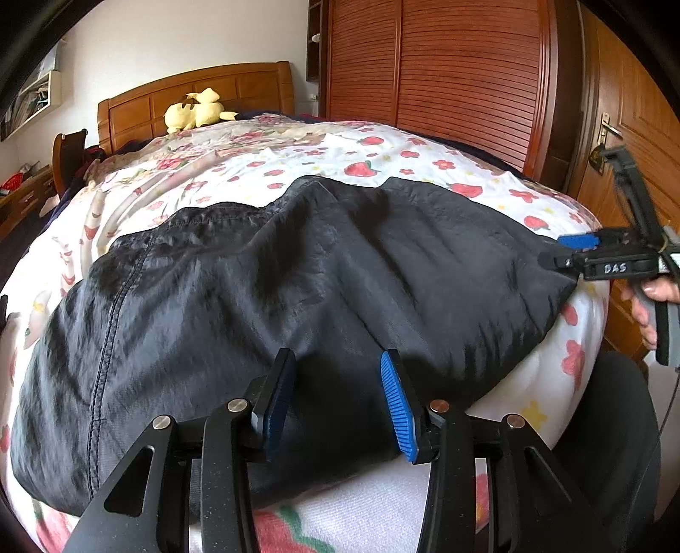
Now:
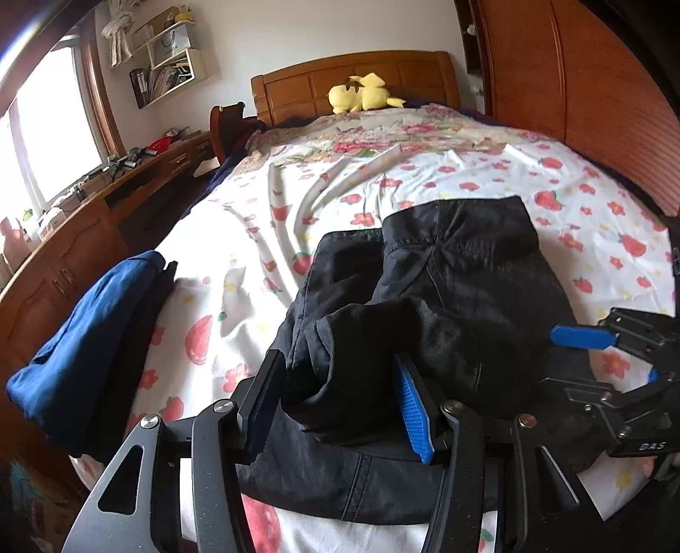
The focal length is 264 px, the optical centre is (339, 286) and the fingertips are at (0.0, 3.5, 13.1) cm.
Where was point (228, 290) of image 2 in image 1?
[35, 309]
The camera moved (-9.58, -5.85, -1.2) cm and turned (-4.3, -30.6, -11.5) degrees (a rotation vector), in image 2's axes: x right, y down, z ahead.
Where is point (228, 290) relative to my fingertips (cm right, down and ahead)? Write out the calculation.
In image 1: (35, 309)
Lens distortion: too large to triangulate
Depth by eye ≈ 32.5 cm
Right of the camera ≈ -14.6 cm
Down from the camera ≈ 0.5 cm
Offset = (right, down, depth) - fingertips = (-14.6, 0.5, 32.5) - (0.0, 3.5, 13.1) = (-14.6, -3.0, 19.4) cm
If I closed now, would that point be between the fingertips? no
